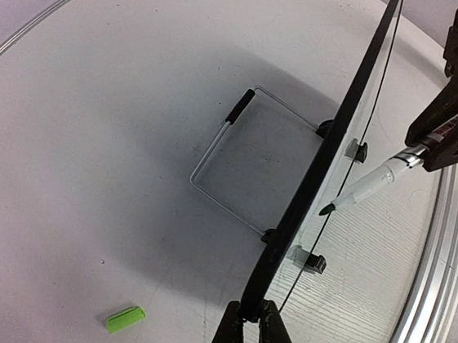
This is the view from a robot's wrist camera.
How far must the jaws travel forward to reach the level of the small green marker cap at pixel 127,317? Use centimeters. Roughly 8 cm.
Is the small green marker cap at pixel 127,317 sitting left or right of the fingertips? Left.
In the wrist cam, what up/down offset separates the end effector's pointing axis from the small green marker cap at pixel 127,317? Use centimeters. Down: 14 cm.
